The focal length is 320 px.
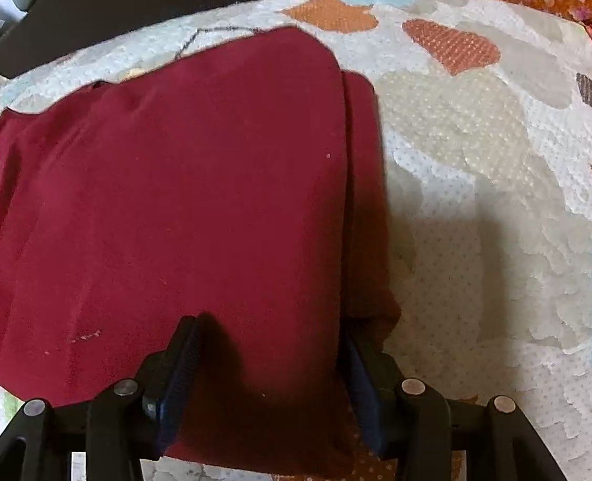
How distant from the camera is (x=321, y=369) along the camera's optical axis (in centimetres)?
10.2

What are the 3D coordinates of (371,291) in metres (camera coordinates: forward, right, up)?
(0.120, 0.029, -0.019)

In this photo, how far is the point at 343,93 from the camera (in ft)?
0.506

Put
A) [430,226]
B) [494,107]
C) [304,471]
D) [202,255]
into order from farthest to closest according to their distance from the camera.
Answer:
[494,107] → [430,226] → [202,255] → [304,471]

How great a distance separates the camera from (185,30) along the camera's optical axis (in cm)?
28.9

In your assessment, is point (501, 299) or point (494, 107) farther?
point (494, 107)

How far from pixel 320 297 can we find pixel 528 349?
0.374 feet

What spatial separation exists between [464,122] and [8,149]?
353 mm

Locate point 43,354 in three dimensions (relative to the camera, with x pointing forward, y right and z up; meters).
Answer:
(0.115, -0.122, -0.057)

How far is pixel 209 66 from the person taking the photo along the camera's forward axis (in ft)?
0.619

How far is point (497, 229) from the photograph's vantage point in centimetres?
15.2

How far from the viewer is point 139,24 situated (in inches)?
13.48

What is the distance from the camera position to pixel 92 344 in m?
0.116

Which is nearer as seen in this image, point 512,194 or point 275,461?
point 275,461

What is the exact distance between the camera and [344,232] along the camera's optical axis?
127 mm

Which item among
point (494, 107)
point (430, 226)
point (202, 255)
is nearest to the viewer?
point (202, 255)

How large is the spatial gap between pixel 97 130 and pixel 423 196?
213 millimetres

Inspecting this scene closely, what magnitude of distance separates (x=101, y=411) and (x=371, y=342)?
82mm

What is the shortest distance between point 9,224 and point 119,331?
139 millimetres

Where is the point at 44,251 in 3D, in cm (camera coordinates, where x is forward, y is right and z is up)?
(14.3, -14.3, -0.6)

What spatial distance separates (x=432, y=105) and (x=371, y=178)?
0.329ft

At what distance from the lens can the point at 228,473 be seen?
0.362 feet

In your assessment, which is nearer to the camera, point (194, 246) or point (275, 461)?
point (275, 461)
